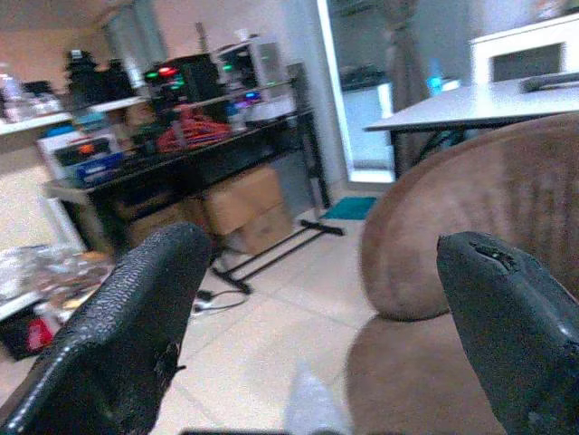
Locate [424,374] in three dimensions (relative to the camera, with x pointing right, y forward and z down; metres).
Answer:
(0.226, 0.637, 0.271)

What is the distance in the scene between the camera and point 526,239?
2.443ft

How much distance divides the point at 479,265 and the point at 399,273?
28.27 inches

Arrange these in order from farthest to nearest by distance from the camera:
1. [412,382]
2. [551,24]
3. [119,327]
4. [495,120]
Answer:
[551,24] > [495,120] > [412,382] > [119,327]

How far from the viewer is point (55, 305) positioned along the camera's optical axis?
1.448 meters

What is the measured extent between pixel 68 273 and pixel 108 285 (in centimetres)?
164.9

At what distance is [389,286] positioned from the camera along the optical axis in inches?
30.45

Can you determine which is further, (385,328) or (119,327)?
(385,328)

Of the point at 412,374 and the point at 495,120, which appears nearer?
the point at 412,374

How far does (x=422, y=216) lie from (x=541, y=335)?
749 millimetres

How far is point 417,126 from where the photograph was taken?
41.94 inches

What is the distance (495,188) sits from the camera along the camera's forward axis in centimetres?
77.0

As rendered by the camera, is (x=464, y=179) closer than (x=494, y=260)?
No

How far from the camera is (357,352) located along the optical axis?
76.3 cm

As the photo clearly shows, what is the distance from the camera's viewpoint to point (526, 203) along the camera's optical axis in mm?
741

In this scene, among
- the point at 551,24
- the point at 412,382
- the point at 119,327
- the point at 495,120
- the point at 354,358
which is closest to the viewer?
the point at 119,327

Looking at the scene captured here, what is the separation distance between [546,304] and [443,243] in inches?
1.40

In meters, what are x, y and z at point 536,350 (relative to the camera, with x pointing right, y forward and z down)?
(0.042, 0.064, 0.023)

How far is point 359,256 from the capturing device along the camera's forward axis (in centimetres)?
81.8

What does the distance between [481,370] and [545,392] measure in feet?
0.068

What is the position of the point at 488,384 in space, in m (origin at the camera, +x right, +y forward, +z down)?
(0.042, 0.080, 0.036)

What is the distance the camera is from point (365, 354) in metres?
0.745

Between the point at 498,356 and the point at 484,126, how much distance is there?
102.1cm
